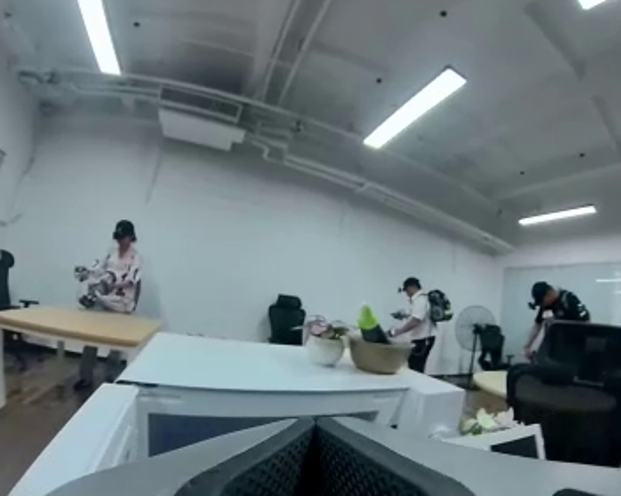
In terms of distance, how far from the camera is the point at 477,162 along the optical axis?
3.985 meters

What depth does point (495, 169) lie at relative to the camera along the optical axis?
13.194ft

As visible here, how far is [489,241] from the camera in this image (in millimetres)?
4677

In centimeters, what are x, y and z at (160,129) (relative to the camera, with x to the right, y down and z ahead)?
(-200.5, -167.2, 327.2)

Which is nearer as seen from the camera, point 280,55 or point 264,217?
point 280,55

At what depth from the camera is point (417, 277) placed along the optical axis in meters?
4.308

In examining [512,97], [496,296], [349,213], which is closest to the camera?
[512,97]

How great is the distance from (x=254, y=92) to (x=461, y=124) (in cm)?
271.4

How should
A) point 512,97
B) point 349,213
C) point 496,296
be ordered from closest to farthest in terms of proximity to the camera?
point 512,97
point 349,213
point 496,296

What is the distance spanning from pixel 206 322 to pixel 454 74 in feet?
11.707

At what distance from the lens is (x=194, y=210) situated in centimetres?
329.3

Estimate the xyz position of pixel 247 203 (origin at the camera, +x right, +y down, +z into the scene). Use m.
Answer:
(-0.846, -0.615, 3.544)

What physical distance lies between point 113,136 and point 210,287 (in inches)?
97.06

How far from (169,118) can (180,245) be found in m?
1.522

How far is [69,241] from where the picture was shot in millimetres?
2658

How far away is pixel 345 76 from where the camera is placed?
9.552 feet

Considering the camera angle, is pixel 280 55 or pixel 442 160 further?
pixel 442 160

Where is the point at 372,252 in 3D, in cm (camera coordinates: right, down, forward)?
(95.4, 5.8, 407.7)

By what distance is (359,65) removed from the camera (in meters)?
2.727

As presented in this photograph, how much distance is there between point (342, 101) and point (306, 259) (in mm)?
2163

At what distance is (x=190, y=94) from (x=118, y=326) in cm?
245.4

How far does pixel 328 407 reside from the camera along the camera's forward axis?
0.288 meters
